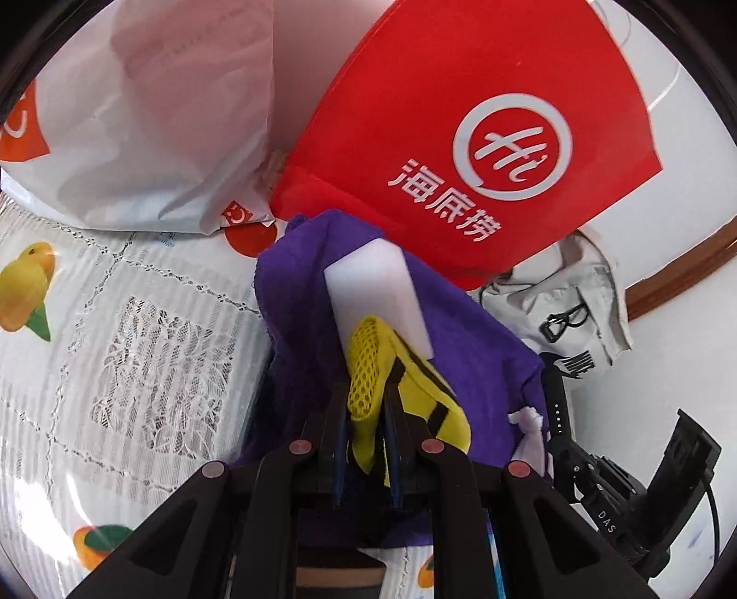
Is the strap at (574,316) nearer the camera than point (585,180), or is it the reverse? point (585,180)
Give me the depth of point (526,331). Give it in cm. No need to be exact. 29 cm
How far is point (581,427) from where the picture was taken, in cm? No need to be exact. 52 cm
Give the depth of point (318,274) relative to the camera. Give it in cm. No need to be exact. 18 cm
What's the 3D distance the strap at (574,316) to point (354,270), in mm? 273 mm
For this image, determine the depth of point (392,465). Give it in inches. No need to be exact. 3 in
